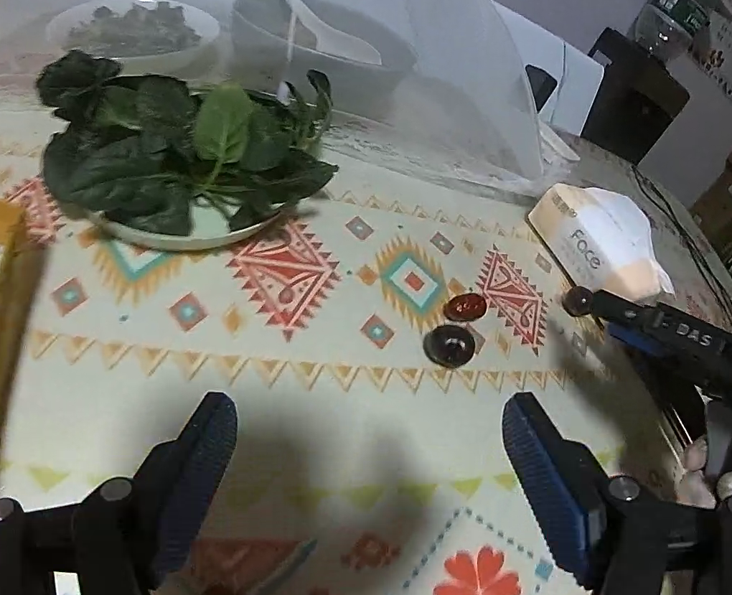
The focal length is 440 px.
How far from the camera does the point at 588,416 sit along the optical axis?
298 mm

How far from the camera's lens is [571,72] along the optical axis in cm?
86.4

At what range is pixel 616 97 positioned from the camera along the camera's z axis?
1.236m

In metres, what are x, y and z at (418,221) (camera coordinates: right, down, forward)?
(0.044, -0.063, 0.361)

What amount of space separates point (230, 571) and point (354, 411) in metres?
0.109

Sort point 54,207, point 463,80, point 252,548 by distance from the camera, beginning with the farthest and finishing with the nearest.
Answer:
point 463,80
point 54,207
point 252,548

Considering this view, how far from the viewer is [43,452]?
0.156 metres

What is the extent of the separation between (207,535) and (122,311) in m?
0.127

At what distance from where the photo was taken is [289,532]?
0.602 ft

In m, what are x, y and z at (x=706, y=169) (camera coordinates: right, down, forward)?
(2.020, -0.737, 1.956)

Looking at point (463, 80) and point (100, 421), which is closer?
point (100, 421)

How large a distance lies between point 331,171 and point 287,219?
53 millimetres

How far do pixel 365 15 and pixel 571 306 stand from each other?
350 mm

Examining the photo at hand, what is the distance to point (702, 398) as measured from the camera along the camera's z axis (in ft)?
1.159

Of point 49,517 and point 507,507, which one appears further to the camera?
point 507,507

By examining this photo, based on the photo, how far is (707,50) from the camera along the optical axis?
1321 mm

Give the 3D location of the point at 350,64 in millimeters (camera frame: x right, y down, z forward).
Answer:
(-13, -189, 323)

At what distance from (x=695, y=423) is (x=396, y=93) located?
0.422 m

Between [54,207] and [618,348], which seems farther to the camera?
[618,348]

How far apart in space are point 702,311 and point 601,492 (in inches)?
24.50

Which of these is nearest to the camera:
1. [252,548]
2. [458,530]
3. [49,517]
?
[49,517]

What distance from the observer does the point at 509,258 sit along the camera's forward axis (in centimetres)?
37.9

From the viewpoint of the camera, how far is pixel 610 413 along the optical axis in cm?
30.8
